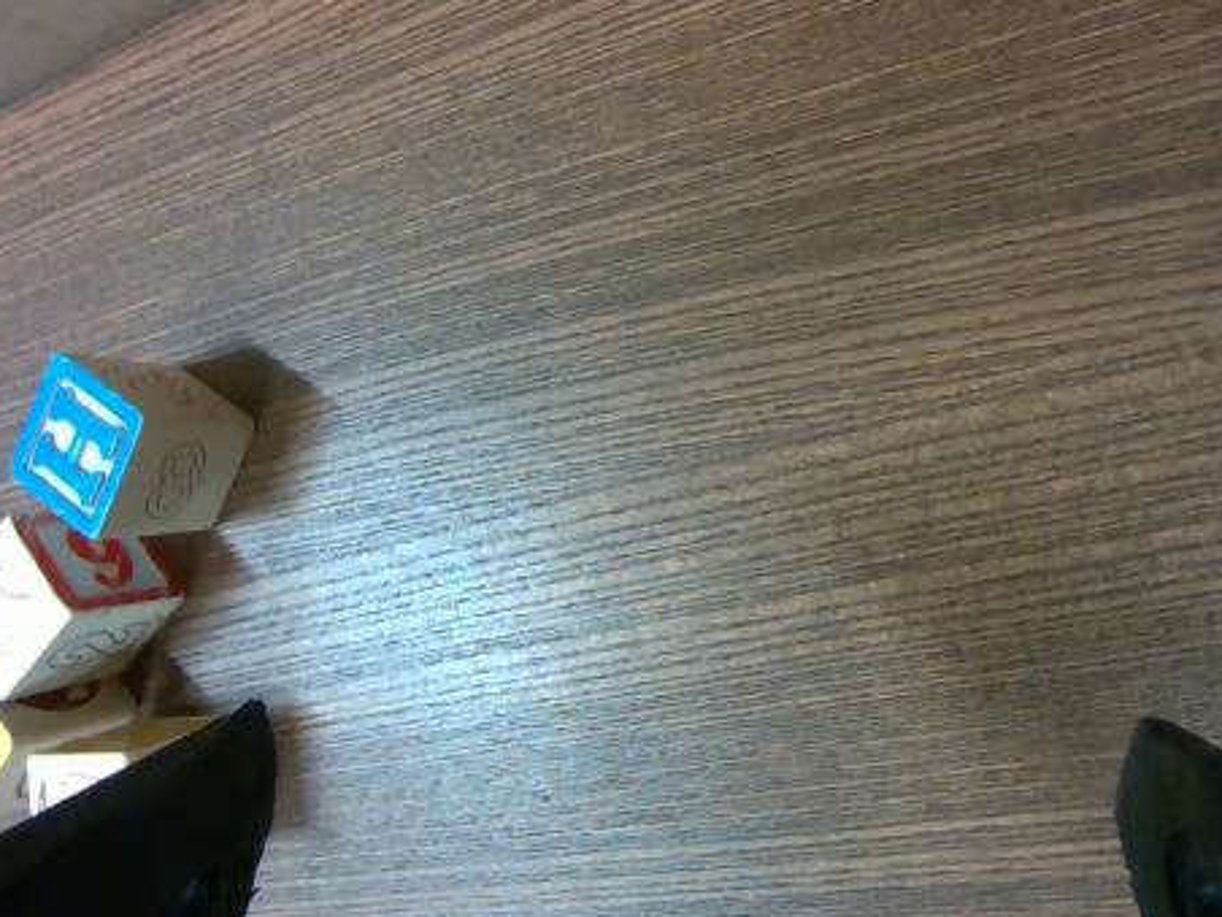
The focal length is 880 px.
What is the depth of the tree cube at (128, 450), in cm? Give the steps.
True size ≈ 3.8 cm
Edges: (94, 536), (163, 366)
Size in pixels = sqrt((163 - 94)^2 + (536 - 366)^2) = 183 px
Depth = focal length * true size / size in pixels = 880 * 3.8 / 183 = 18.3 cm
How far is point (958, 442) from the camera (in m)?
0.16
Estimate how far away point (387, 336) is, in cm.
19.4
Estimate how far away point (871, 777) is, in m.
0.16
